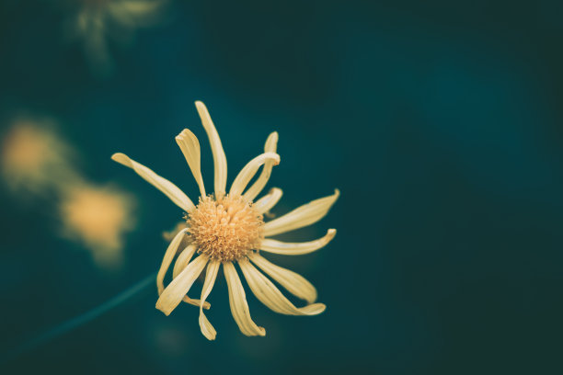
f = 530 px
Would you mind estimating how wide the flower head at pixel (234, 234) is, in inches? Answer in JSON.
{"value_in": 1.4}

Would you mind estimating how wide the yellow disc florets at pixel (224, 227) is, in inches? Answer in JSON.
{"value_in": 0.5}

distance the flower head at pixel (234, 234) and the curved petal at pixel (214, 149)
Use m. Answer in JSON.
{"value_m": 0.014}

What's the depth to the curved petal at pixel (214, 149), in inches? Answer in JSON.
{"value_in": 3.4}

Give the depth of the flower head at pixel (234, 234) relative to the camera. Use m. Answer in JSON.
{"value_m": 0.084}

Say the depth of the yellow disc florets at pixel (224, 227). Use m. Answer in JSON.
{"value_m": 0.083}

